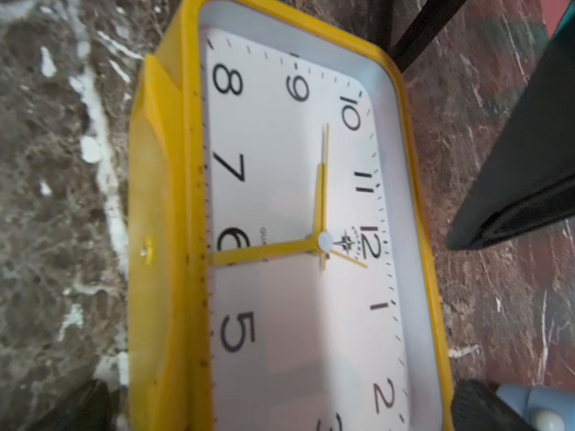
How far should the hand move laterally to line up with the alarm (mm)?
Estimate: 3 mm right.
